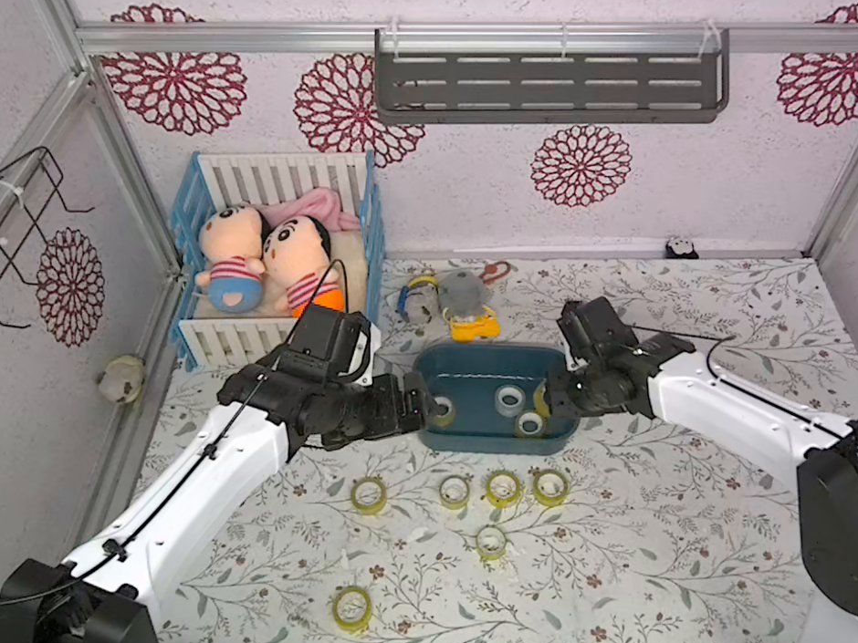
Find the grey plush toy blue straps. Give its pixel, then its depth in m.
(419, 299), 1.112 m
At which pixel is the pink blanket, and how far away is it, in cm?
(325, 204), 112.6 cm
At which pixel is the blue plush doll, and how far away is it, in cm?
(233, 238), 107.4 cm
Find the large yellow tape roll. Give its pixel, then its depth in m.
(369, 496), 0.945 m
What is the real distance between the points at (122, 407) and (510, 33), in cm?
82.1
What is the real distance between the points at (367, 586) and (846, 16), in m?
1.019
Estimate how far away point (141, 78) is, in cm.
101.3
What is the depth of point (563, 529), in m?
0.917
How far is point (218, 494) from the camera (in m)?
0.503
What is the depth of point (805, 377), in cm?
107.5
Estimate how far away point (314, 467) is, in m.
0.978
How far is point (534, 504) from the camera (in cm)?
93.6
